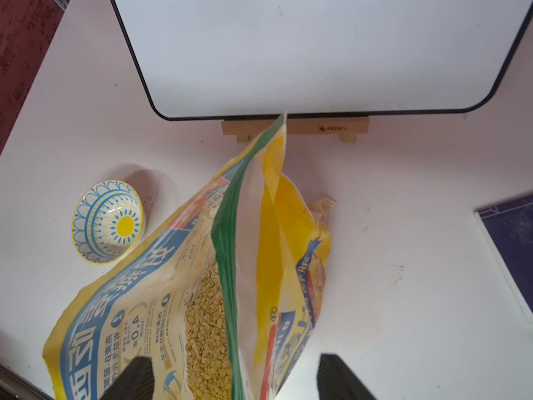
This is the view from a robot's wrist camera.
| sideways offset of the pouch at [117, 336] from fingertips | left: 78 mm |
| tool tip to the pouch at [117, 336] along axis | 71 mm |
